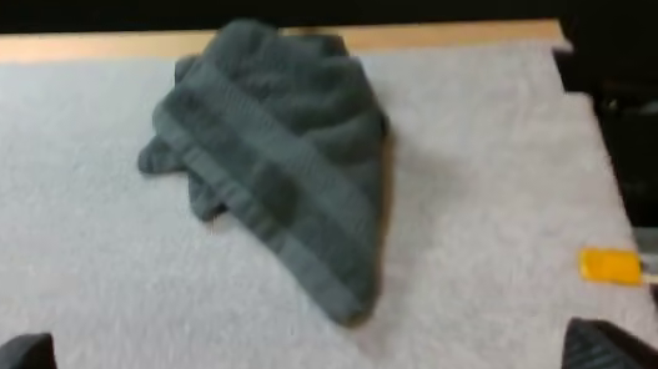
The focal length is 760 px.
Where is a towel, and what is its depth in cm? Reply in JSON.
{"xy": [271, 120], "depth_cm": 59.8}
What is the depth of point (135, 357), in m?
0.515
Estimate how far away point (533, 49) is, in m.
0.747
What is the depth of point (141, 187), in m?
0.677
